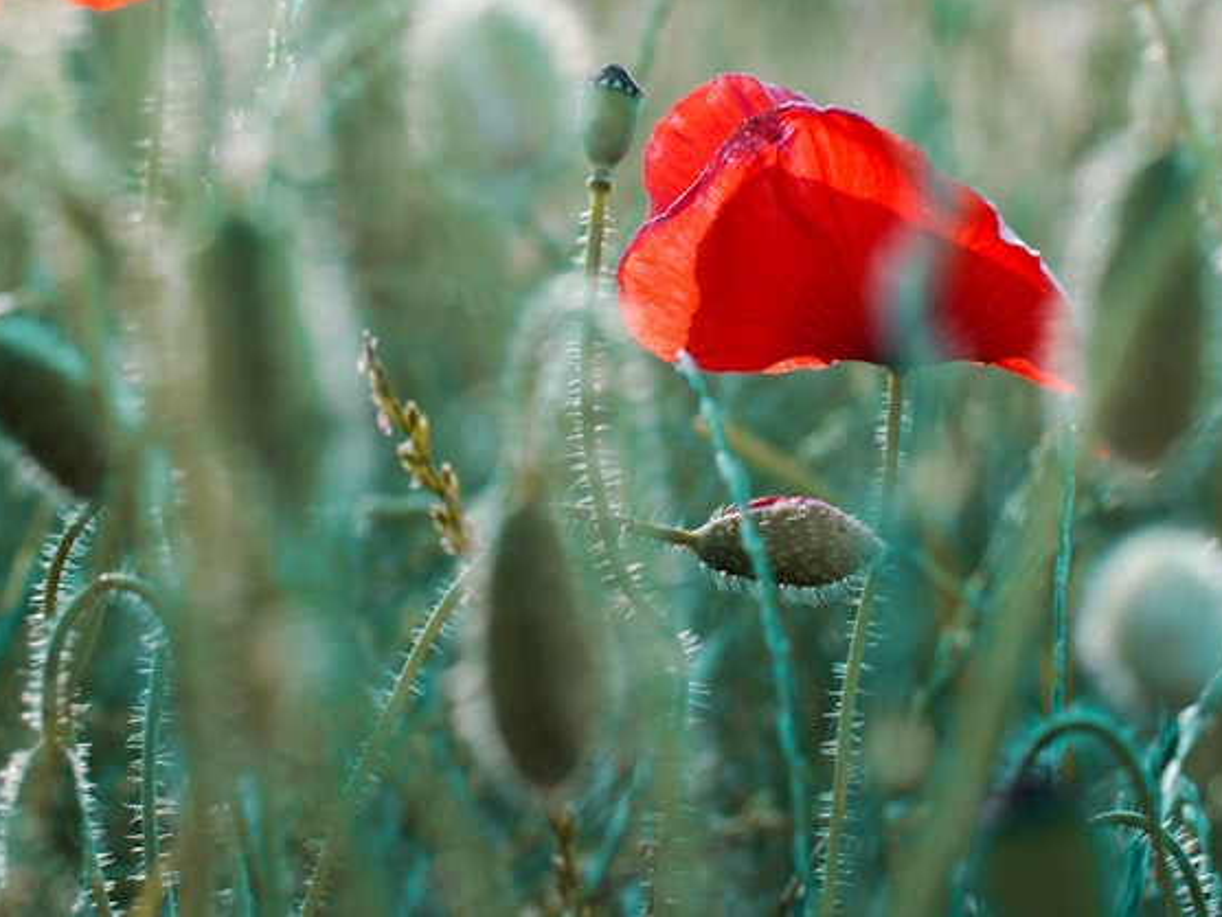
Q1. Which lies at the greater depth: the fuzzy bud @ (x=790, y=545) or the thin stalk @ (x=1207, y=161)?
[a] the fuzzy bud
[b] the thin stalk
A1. b

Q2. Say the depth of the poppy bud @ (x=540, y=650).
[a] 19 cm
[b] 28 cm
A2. b

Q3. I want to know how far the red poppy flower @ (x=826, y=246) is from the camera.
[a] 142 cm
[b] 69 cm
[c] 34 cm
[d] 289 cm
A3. c

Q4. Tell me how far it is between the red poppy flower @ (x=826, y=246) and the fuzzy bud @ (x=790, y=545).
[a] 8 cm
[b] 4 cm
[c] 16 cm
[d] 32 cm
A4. b

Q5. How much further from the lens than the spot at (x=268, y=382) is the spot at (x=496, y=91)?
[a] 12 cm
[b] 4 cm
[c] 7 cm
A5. a

